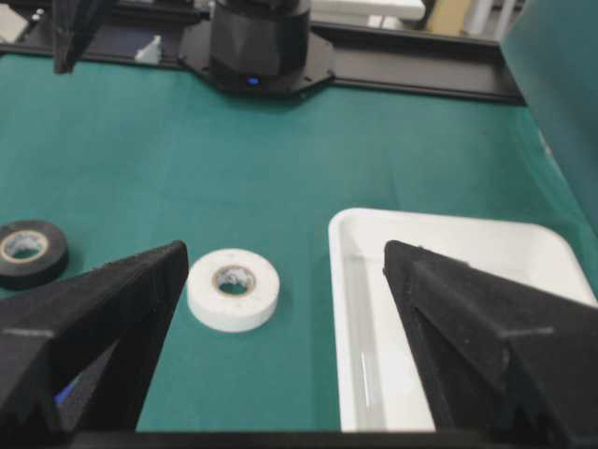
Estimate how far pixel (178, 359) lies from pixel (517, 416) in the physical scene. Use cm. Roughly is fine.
Somewhere around 39 cm.
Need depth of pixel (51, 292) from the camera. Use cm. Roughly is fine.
Its depth is about 11 cm.
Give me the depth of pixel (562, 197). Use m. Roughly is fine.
Approximately 0.66 m.
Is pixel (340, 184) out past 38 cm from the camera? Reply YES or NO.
YES
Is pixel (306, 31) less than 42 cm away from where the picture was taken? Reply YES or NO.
NO
